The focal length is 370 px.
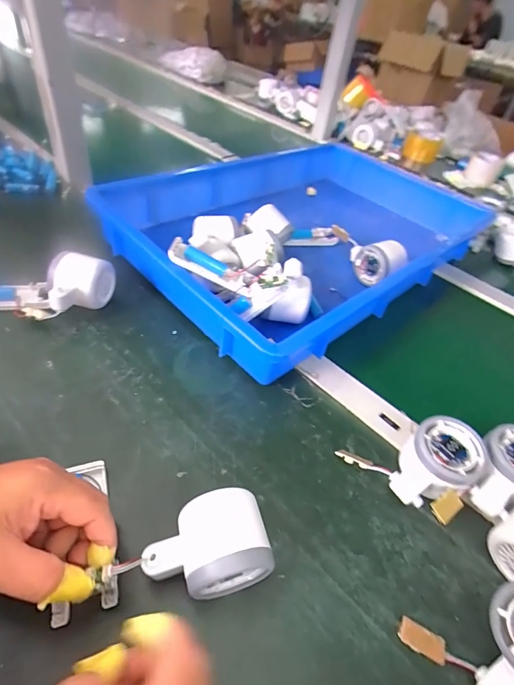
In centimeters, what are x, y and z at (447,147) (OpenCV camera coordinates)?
(53.1, -54.5, 103.6)

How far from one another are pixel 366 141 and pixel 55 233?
0.827 meters

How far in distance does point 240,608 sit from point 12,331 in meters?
0.357

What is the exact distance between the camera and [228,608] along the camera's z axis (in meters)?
0.260

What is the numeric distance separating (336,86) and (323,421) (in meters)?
0.904

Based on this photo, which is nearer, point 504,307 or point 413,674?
point 413,674

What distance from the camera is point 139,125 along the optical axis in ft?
3.614

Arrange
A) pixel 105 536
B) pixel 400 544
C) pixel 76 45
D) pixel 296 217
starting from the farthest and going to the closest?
pixel 76 45 → pixel 296 217 → pixel 400 544 → pixel 105 536

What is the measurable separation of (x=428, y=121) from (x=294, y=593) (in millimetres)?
1228

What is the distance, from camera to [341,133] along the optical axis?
40.19 inches

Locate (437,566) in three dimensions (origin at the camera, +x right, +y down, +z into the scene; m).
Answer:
(0.145, 0.180, 0.298)

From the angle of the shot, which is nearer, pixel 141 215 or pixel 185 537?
pixel 185 537

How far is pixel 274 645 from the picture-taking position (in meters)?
0.247

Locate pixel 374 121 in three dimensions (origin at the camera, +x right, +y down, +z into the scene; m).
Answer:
(0.324, -0.608, 1.021)

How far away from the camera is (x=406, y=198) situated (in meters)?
0.714

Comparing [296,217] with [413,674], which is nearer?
[413,674]

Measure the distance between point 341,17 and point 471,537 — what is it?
3.406 feet

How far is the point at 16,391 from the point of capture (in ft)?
1.163

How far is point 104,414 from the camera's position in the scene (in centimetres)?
35.2

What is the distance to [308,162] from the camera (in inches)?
28.89

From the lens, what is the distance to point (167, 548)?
0.252 m

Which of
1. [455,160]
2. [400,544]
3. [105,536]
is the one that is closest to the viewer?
[105,536]

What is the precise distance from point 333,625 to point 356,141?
1.065 m
